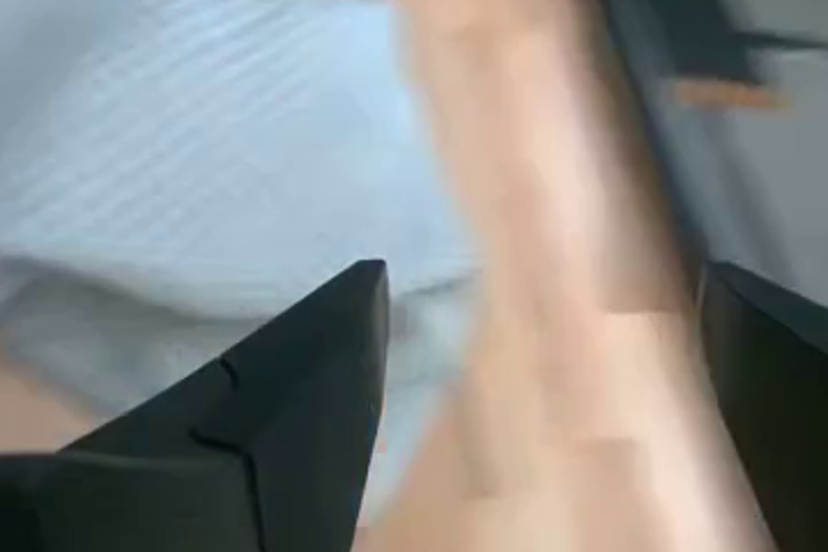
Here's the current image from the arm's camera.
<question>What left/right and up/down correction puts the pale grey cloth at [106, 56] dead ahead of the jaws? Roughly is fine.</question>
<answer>5 inches to the left and 0 inches up</answer>
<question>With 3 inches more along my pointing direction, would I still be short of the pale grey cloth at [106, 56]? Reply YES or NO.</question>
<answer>YES</answer>
